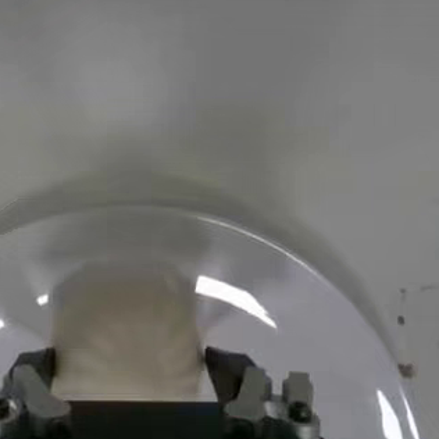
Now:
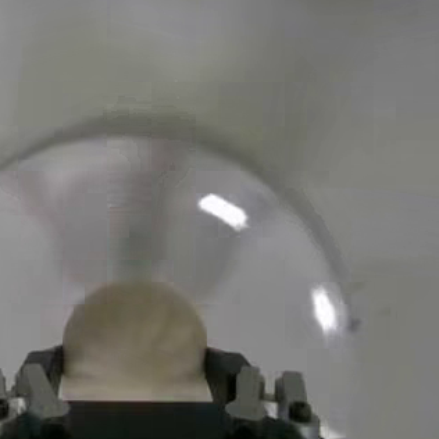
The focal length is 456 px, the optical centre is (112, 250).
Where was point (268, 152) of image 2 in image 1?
[261, 172]
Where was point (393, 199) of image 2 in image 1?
[431, 190]
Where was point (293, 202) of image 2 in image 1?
[309, 225]
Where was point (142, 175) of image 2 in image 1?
[109, 242]
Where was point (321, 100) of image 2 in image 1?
[309, 94]
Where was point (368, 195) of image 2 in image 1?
[399, 193]
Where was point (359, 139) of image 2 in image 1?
[368, 129]
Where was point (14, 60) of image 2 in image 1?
out of view
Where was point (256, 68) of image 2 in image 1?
[218, 76]
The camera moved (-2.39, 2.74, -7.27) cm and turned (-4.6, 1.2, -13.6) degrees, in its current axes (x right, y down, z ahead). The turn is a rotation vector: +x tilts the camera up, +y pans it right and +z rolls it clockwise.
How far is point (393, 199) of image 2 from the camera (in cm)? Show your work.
Same point in image 1: (431, 190)
Lens distortion: too large to triangulate
Estimated depth ≈ 34.6 cm
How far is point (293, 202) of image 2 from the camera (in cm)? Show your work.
Same point in image 1: (309, 225)
Lens distortion: small
Without the rotation = (309, 225) rotated by (4.6, -1.2, 13.6) degrees = (303, 235)
Shift in y = 235 − 202 = 33 px
Pixels from centre = 235 − 250 = -15 px
Depth = (focal length × move down − pixels from centre × move ahead) / shift = (456 × 2.74 − (-15) × (-7.27)) / 33 = (1249.44 − 109.05) / 33 = 1140.39 / 33 = 34.6 cm
